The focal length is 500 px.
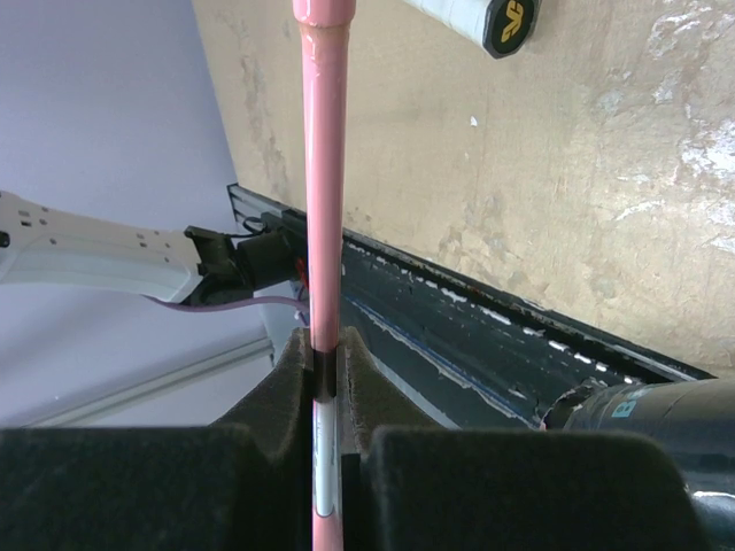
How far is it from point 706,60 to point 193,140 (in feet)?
2.431

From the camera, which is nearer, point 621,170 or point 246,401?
point 246,401

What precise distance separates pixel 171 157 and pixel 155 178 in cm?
4.2

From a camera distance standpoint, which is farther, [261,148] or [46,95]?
[46,95]

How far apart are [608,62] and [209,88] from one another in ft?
2.295

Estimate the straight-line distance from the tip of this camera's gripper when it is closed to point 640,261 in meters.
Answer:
0.143

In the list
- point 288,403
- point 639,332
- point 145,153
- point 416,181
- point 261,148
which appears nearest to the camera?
point 288,403

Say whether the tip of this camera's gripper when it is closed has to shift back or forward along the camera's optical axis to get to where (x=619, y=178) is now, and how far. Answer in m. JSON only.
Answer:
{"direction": "forward", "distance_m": 0.061}

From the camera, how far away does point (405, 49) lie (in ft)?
0.994

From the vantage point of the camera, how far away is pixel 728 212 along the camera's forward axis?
17.8cm

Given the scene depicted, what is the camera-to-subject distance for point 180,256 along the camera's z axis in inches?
19.12

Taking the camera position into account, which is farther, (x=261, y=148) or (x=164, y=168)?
(x=164, y=168)

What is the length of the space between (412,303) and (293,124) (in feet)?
0.760

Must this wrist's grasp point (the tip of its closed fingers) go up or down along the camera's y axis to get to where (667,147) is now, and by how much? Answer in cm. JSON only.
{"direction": "up", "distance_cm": 6.4}

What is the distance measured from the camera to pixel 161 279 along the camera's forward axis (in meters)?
0.466

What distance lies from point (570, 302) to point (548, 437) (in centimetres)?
23.8

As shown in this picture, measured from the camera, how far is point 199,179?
0.805 meters

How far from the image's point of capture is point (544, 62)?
22.2cm

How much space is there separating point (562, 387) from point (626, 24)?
175 mm

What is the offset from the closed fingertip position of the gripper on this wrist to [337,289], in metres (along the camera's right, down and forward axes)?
(0.006, -0.015, -0.041)

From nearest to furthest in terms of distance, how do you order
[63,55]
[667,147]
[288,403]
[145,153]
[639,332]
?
[288,403] → [667,147] → [639,332] → [63,55] → [145,153]

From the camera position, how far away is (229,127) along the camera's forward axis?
0.728 m

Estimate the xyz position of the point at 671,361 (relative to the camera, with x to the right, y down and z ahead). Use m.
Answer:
(0.127, 0.036, 0.216)

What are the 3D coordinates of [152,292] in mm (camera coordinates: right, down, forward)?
(-211, 16, 472)

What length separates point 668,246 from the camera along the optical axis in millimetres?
200

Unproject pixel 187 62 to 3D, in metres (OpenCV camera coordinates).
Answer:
(-0.275, -0.325, 0.745)

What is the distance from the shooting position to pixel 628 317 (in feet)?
0.748
